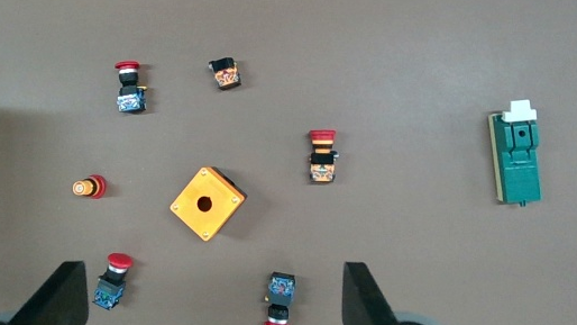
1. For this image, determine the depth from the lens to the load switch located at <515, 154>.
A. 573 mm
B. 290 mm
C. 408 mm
A.
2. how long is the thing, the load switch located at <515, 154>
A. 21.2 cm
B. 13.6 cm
B.
